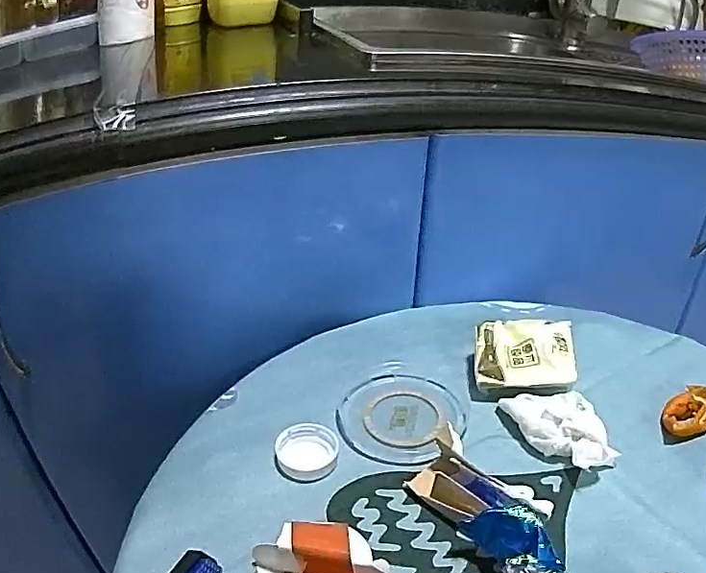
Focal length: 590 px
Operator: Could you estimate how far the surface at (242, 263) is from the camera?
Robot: around 450 mm
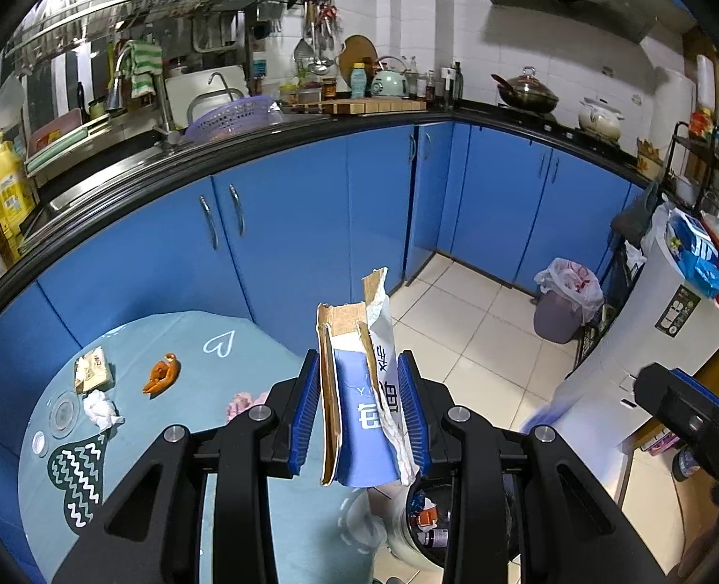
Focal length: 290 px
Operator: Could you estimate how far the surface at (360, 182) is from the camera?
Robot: around 786 mm
